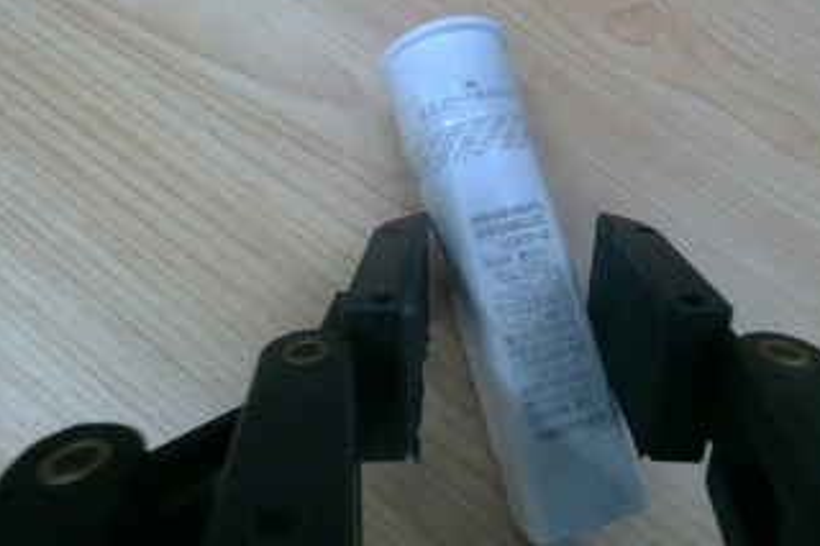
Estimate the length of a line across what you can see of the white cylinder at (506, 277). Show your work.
True size ≈ 1.8 cm
Edges: (453, 294), (566, 259)
Size in pixels = √((566 − 453)² + (294 − 259)²) = 118 px
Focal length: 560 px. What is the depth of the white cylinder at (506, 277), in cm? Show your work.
Depth = focal length × true size ÷ size in pixels = 560 × 1.8 ÷ 118 = 8.5 cm
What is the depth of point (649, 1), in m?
0.138
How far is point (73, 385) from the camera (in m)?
0.100
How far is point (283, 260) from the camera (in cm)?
11.1
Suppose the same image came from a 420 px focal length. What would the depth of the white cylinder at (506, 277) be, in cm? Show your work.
Depth = focal length × true size ÷ size in pixels = 420 × 1.8 ÷ 118 = 6.4 cm
